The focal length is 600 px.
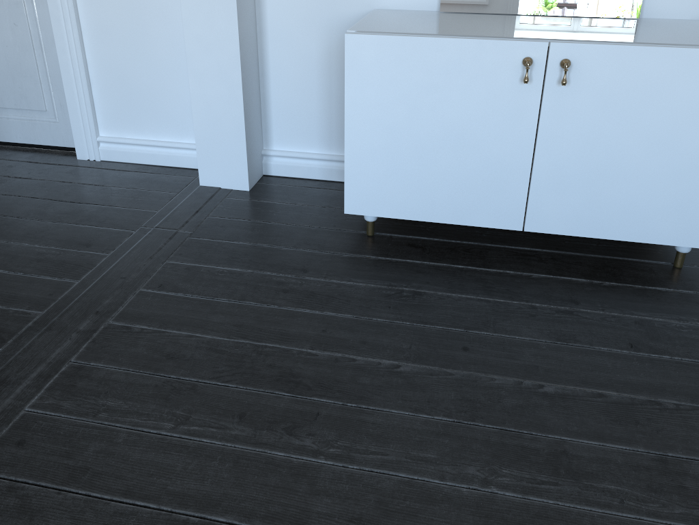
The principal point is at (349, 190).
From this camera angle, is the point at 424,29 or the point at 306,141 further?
the point at 424,29

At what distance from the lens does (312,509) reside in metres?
1.17

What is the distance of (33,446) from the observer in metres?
1.30

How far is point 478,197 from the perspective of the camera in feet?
6.42

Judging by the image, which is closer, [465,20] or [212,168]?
[212,168]

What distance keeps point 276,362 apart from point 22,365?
0.65 m

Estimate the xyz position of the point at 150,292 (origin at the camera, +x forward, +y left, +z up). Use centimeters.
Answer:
(185, 61, -31)

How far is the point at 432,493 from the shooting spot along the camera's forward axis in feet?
3.95

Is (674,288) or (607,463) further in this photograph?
(674,288)

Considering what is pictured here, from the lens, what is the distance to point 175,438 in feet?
4.35

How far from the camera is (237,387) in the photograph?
1477 mm

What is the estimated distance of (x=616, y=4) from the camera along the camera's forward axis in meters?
2.11

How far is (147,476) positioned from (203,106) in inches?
59.8

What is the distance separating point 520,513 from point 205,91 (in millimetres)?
1838

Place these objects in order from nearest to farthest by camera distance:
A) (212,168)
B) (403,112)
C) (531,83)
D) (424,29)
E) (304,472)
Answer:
1. (304,472)
2. (531,83)
3. (403,112)
4. (212,168)
5. (424,29)

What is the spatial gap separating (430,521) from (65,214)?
1.80m

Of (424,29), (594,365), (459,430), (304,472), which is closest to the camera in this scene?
(304,472)

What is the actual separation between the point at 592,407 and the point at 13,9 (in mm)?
2789

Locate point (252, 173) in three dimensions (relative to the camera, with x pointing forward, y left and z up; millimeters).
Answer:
(2568, 413, 72)

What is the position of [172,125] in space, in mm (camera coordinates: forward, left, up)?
(2719, 801, 295)

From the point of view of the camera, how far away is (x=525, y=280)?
1920 mm

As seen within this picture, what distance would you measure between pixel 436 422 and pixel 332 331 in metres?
0.42

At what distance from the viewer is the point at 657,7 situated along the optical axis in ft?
6.99
